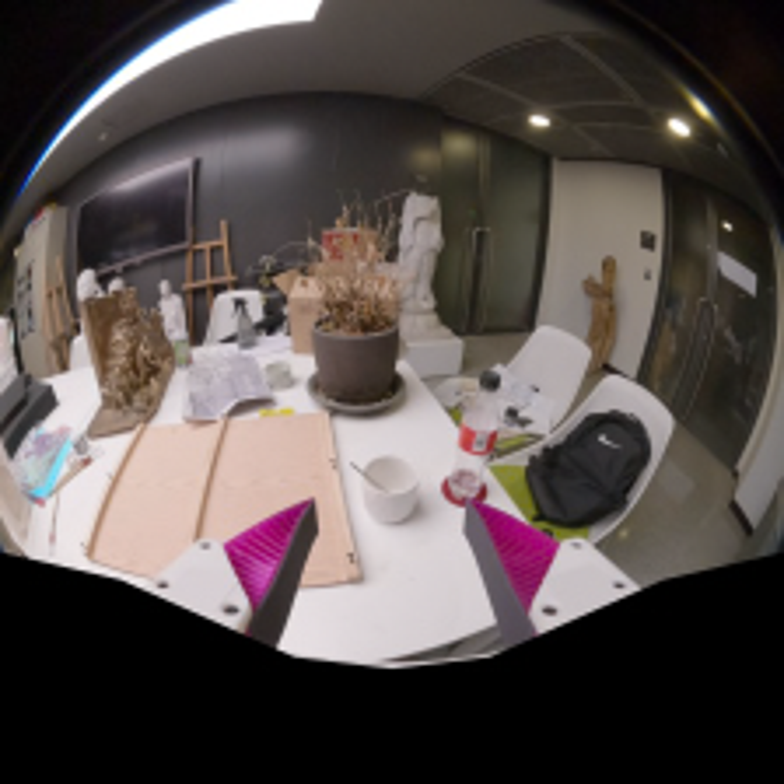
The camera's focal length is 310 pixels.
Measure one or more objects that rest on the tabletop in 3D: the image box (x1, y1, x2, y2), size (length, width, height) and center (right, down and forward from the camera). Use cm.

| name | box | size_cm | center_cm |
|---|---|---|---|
| white cup | [360, 455, 420, 522] | [9.1, 8.8, 8.8] | [0.0, 16.7, 49.1] |

